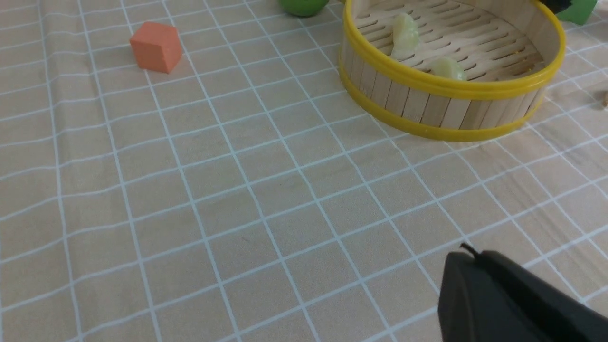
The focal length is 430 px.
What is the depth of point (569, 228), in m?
0.356
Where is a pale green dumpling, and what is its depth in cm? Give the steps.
Position in the image: (446, 68)
Edge pixels: (430, 64), (464, 70)
Apparent size = sqrt((464 - 430)**2 + (70 - 64)**2) = 35 px
Real size ~ 3.4 cm
Depth = focal length * real size / apparent size = 430 * 3.4 / 35 = 41.8 cm
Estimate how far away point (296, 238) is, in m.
0.337
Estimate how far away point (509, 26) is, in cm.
48.7
